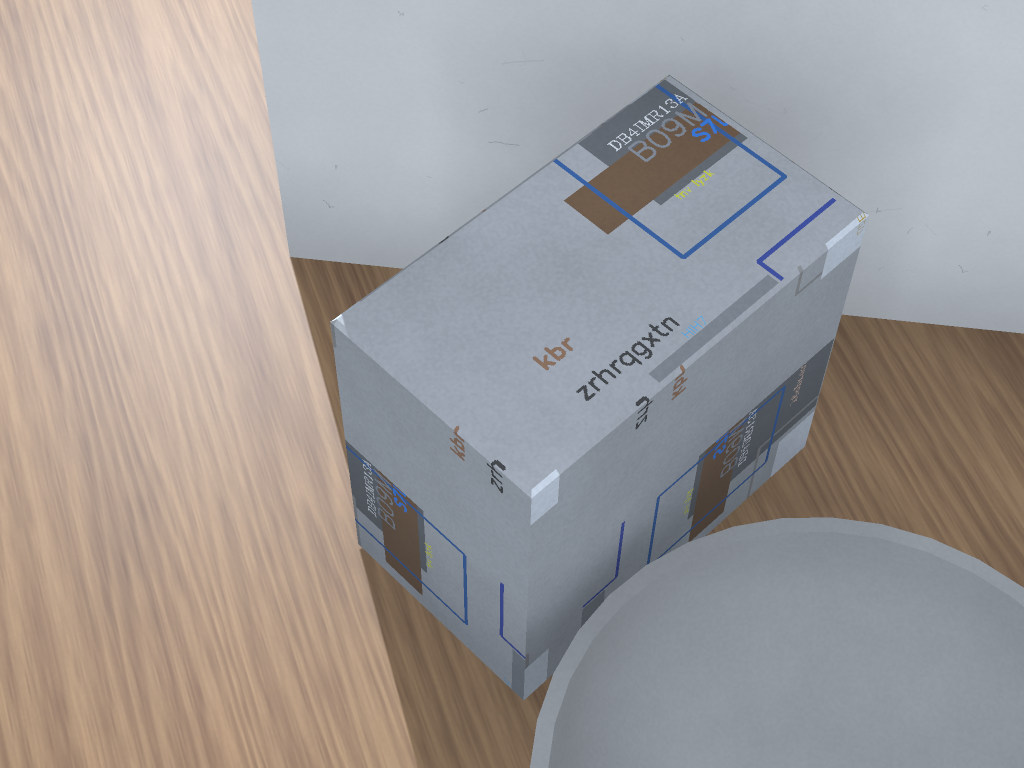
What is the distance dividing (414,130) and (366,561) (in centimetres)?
8.6

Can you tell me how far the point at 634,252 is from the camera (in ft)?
0.936

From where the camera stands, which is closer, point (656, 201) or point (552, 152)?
point (656, 201)

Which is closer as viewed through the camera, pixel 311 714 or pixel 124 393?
pixel 311 714

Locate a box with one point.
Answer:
[591, 372]

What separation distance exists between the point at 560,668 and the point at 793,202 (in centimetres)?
8.9

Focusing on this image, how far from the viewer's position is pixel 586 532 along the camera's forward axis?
0.286 meters

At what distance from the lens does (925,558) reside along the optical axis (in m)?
0.306

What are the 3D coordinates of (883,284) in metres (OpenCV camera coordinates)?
(0.078, -0.021, 0.362)

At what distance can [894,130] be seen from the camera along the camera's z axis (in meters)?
0.324

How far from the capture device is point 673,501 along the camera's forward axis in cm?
31.0

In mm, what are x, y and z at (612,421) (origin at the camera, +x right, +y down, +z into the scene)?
(16, 6, 266)

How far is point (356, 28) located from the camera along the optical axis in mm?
320

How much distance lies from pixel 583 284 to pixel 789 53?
66mm

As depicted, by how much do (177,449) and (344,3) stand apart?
9.8cm

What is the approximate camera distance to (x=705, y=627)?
31.3 centimetres

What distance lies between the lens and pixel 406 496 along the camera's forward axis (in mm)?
299

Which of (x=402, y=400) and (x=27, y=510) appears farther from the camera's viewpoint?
(x=27, y=510)
